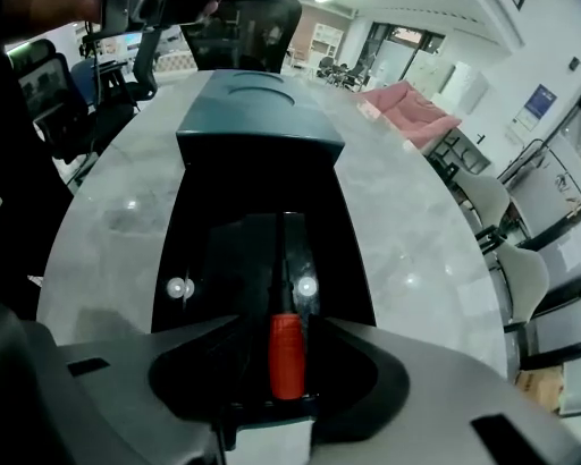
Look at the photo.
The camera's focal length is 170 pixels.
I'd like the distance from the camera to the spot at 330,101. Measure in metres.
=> about 0.425 m
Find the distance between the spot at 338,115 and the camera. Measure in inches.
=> about 14.9 in
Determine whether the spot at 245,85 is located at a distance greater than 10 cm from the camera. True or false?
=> true
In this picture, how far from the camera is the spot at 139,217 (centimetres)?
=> about 15.4 cm
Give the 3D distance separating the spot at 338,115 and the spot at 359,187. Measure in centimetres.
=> about 26.4 cm
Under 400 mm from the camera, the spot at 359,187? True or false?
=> true
